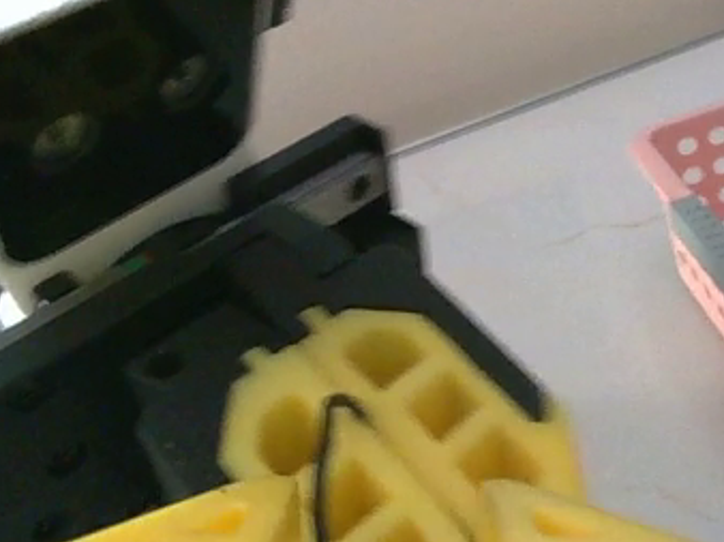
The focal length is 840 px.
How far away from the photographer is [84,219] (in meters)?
0.125

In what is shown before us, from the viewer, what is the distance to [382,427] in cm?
12.3

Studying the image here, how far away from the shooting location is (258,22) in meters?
0.114

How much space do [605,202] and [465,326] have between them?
1.266 feet

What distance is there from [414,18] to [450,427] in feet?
1.983

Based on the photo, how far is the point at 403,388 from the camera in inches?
4.99

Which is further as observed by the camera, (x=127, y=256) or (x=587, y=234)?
(x=587, y=234)

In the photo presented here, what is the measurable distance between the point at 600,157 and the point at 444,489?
0.455 m

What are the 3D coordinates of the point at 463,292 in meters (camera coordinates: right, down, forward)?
(0.057, 0.011, 0.470)

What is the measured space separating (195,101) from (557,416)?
7.1 cm

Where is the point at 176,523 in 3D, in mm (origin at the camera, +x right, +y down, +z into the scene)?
(-17, 23, 80)

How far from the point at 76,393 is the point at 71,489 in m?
0.017

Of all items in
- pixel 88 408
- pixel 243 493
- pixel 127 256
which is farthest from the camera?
pixel 127 256

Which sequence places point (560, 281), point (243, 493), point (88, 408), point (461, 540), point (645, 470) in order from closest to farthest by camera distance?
point (243, 493) → point (461, 540) → point (88, 408) → point (645, 470) → point (560, 281)

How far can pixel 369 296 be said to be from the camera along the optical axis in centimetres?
13.6

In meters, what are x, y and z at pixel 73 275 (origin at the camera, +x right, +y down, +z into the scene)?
(-0.052, 0.001, 0.153)

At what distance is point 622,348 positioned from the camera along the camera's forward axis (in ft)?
1.285

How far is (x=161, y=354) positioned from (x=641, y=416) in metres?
0.271

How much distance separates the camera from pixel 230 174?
6.38 inches

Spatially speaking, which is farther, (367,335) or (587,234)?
(587,234)

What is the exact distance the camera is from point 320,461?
0.391 feet

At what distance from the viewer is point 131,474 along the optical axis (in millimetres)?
142

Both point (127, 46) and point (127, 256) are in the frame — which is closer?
point (127, 46)
